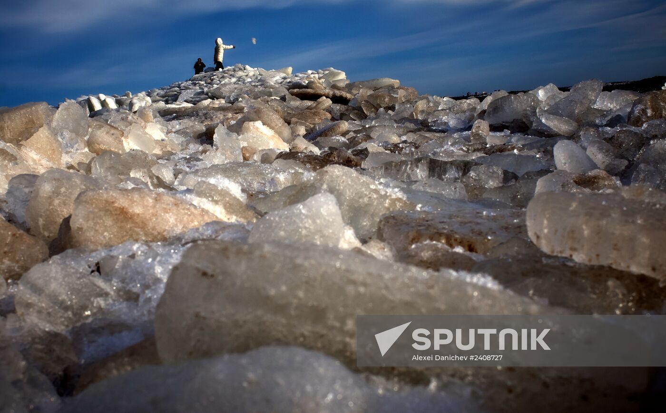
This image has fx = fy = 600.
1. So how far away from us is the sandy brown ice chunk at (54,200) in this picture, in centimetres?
The depth is 123.3 cm.
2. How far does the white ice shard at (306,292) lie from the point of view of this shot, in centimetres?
The white ice shard at (306,292) sits about 71.7 cm away.
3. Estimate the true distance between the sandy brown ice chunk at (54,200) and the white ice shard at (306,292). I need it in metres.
Around 0.754 m.
